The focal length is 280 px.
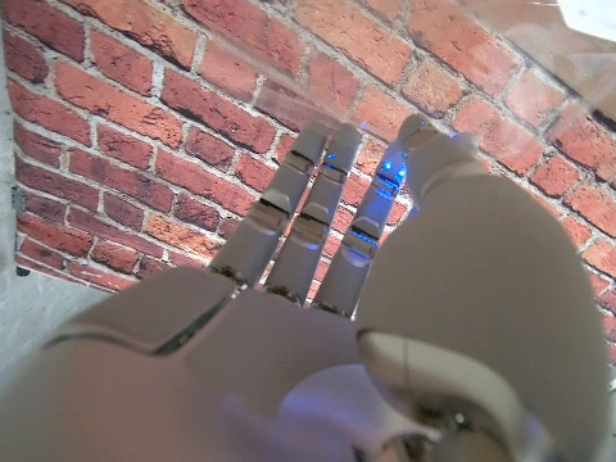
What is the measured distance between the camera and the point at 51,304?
1.010 m

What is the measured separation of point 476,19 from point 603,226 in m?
0.478

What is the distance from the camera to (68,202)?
668 millimetres

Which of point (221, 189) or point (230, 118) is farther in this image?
point (221, 189)

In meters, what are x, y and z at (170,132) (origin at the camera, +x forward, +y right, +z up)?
(0.554, -0.236, 0.159)

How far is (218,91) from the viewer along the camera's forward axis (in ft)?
1.659

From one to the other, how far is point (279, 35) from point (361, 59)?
127mm

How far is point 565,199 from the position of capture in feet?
1.617

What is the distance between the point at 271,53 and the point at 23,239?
0.682m

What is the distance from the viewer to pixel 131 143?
1.886 feet

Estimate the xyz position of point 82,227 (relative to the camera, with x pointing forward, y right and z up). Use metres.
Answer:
(0.698, -0.474, 0.004)

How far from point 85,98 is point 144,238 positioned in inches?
10.36

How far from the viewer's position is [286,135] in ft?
1.712

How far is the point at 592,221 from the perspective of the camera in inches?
19.97

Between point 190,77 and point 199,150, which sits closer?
point 190,77

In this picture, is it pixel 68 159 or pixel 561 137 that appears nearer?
pixel 561 137

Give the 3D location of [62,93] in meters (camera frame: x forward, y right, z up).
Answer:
(0.544, -0.395, 0.208)

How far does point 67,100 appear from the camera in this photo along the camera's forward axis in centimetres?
55.1

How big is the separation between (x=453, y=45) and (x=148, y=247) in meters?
0.704

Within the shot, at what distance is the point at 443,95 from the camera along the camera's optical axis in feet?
1.450
